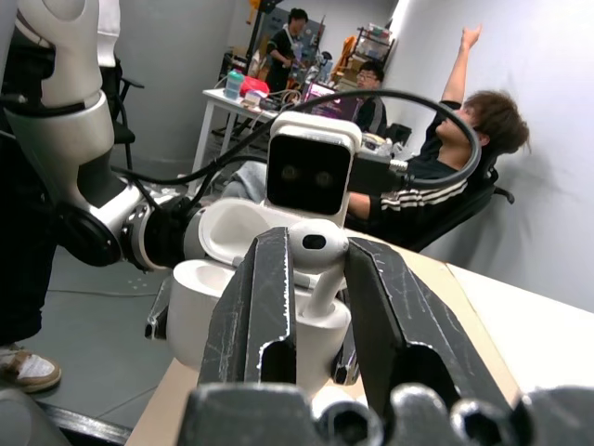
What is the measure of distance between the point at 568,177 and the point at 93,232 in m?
1.189

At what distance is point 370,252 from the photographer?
8.3 cm

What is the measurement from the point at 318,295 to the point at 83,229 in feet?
0.808

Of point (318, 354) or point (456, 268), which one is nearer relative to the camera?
point (318, 354)

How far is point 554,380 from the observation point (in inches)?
18.64

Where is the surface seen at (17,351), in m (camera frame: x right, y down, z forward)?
(-0.718, 0.338, 0.948)

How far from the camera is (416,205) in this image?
3.552 ft

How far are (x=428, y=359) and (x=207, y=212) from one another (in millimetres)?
132

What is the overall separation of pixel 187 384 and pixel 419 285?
0.284 metres

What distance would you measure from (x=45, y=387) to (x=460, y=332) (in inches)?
46.68

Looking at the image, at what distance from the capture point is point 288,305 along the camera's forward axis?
65 millimetres

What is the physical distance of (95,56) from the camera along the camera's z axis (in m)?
0.247

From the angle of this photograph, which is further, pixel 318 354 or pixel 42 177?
pixel 42 177

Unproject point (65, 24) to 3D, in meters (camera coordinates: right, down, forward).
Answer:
(-0.135, -0.117, 0.215)

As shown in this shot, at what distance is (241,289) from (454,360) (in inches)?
1.51

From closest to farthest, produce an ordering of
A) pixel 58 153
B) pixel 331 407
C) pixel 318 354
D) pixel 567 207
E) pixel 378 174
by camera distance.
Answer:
pixel 331 407
pixel 318 354
pixel 378 174
pixel 58 153
pixel 567 207

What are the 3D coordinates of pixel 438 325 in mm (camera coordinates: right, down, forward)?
(25, 18, 63)

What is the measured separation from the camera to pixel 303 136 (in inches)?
6.67

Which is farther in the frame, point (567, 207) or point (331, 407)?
point (567, 207)

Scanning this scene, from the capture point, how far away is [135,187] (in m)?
0.316

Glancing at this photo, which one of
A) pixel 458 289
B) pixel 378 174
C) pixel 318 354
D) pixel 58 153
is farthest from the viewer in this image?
pixel 458 289

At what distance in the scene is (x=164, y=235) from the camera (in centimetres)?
29.0

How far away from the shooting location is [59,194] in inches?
11.11
